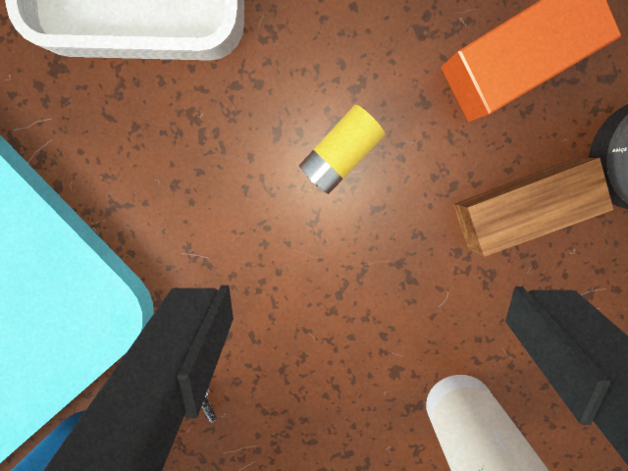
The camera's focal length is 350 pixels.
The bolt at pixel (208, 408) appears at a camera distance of 256 mm.
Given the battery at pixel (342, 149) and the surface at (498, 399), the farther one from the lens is the surface at (498, 399).
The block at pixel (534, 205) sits 206 mm from the camera.
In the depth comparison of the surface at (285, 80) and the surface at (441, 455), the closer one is the surface at (285, 80).
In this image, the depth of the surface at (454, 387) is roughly 242 mm.
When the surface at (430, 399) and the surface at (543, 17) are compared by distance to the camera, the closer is the surface at (543, 17).
